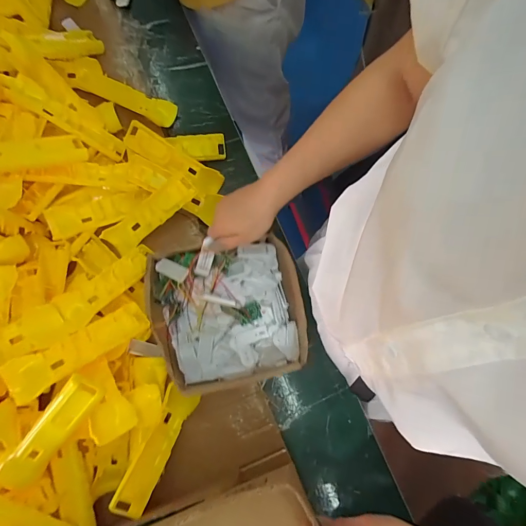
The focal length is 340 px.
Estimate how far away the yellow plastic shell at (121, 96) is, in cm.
58.7
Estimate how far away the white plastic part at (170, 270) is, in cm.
47.8
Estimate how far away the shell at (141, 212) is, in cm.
51.8
